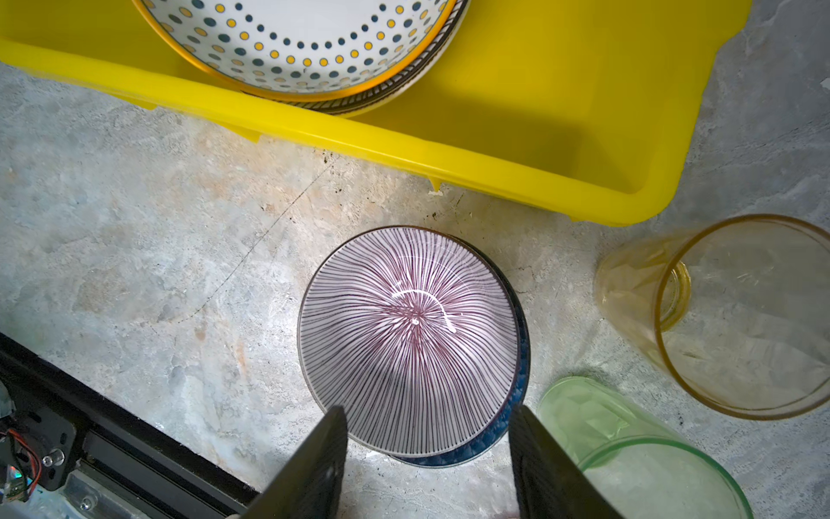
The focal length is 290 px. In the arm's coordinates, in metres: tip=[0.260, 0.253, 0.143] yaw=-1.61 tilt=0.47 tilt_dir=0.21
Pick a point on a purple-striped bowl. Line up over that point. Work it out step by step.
Purple-striped bowl: pixel (409, 336)
Spot straight below the gripper: (442, 336)
Offset right in the image ≈ -0.022 m
Offset up in the image ≈ -0.001 m
Image right, in the arm's axes = (cos(yaw), sin(yaw)) = (cos(-1.61), sin(-1.61)) = (-0.039, -0.999)
Image up, in the arm's axes = (-sin(yaw), cos(yaw)) = (0.999, -0.039)
Move = offset right × image right + offset up × image up = -0.022 × (-0.039, -0.999) + (-0.001) × (0.999, -0.039) = (0.000, 0.022) m
New position = tip + move = (0.260, 0.253) + (0.000, 0.022) = (0.260, 0.275) m
Length of the move = √(0.000² + 0.022²) = 0.022 m
Lined up before moving (within 0.02 m)? 0.022 ≥ 0.02, so no
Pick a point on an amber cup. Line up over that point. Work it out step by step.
Amber cup: pixel (740, 315)
Spot straight below the gripper: (442, 336)
Offset right in the image ≈ 0.205 m
Offset up in the image ≈ 0.008 m
Image right, in the arm's axes = (cos(yaw), sin(yaw)) = (cos(-1.61), sin(-1.61)) = (-0.039, -0.999)
Image up, in the arm's axes = (-sin(yaw), cos(yaw)) = (0.999, -0.039)
Move = offset right × image right + offset up × image up = 0.205 × (-0.039, -0.999) + 0.008 × (0.999, -0.039) = (0.000, -0.205) m
New position = tip + move = (0.260, 0.253) + (0.000, -0.205) = (0.260, 0.048) m
Length of the move = √(0.000² + (-0.205)²) = 0.205 m
Lined up before moving (within 0.02 m)? 0.205 ≥ 0.02, so no
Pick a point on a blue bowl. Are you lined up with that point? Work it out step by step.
Blue bowl: pixel (493, 434)
Spot straight below the gripper: (442, 336)
Offset right in the image ≈ 0.027 m
Offset up in the image ≈ -0.034 m
Image right, in the arm's axes = (cos(yaw), sin(yaw)) = (cos(-1.61), sin(-1.61)) = (-0.039, -0.999)
Image up, in the arm's axes = (-sin(yaw), cos(yaw)) = (0.999, -0.039)
Move = offset right × image right + offset up × image up = 0.027 × (-0.039, -0.999) + (-0.034) × (0.999, -0.039) = (-0.035, -0.026) m
New position = tip + move = (0.260, 0.253) + (-0.035, -0.026) = (0.225, 0.227) m
Length of the move = √((-0.035)² + (-0.026)²) = 0.044 m
Lined up (within 0.02 m)? 0.044 ≥ 0.02, so no
